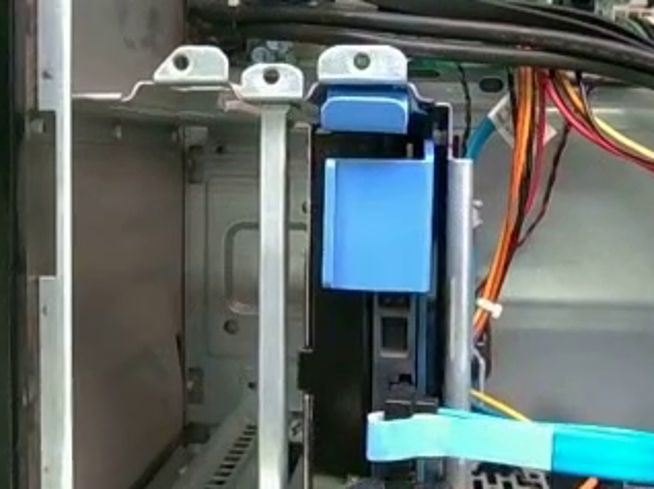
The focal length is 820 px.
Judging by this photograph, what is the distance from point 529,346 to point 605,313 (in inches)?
1.25

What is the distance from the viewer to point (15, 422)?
0.516 feet

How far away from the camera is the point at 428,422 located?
0.503 feet

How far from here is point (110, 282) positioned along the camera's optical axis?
0.247m

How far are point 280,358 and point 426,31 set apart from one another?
4.19 inches

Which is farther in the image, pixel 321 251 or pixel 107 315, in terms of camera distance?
pixel 107 315

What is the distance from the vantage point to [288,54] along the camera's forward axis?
0.298m

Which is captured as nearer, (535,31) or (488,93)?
(535,31)

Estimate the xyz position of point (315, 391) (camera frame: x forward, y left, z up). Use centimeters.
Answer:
(16.5, 0.2, -2.9)

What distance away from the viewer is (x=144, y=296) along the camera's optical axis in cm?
27.7

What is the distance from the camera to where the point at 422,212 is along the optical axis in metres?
0.159

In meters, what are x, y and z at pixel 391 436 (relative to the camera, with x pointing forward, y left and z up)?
(0.153, -0.012, -0.035)

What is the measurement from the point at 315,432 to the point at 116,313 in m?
0.106

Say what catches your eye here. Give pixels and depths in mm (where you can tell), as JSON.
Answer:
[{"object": "blue data cable", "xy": [560, 448]}, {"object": "disk", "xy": [377, 227], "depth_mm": 159}]

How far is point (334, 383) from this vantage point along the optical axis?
16.4cm

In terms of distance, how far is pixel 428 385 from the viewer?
0.559 ft

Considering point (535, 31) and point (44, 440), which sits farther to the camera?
point (535, 31)

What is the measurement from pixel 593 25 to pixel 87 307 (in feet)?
0.541
